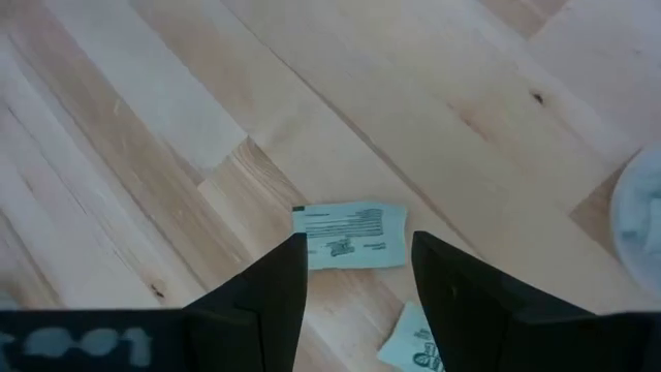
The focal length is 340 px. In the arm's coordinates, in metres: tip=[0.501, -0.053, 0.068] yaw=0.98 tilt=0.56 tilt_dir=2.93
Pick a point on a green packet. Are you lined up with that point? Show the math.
Green packet: at (349, 236)
Where the gripper would land: (381, 247)
Gap right in the picture ≈ -0.016 m
Gap up in the picture ≈ 0.005 m
Picture right, in the arm's axes = (cos(yaw), sin(yaw)) = (cos(0.98), sin(0.98)) = (0.557, 0.830)
Picture up, in the arm's axes = (-sin(yaw), cos(yaw)) = (-0.830, 0.557)
Move = gap right × picture right + gap up × picture up = -0.016 × (0.557, 0.830) + 0.005 × (-0.830, 0.557) = (-0.013, -0.010) m
Goal = tip + move = (0.501, -0.053) + (-0.013, -0.010) = (0.488, -0.063) m
Distance to move = √((-0.013)² + (-0.010)²) = 0.016 m
Lined up (within 0.02 m)? 0.016 < 0.02, so yes
